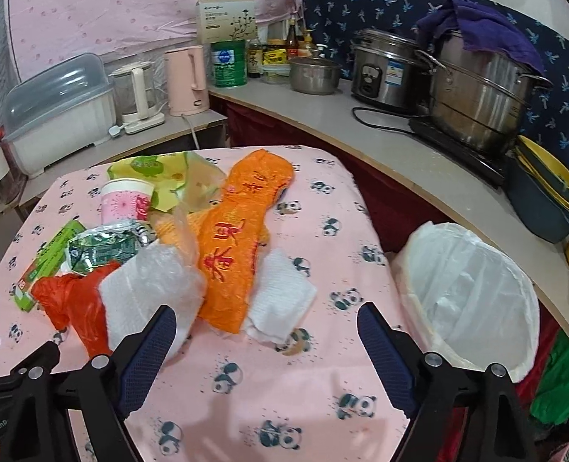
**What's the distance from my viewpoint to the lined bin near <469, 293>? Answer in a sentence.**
It's about 0.356m away.

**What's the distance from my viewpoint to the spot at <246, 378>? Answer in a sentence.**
It's about 0.204m away.

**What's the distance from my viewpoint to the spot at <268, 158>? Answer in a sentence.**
It's about 0.422m away.

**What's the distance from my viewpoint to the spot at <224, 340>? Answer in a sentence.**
It's about 0.230m away.

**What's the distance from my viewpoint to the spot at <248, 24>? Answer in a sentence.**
It's about 0.712m away.

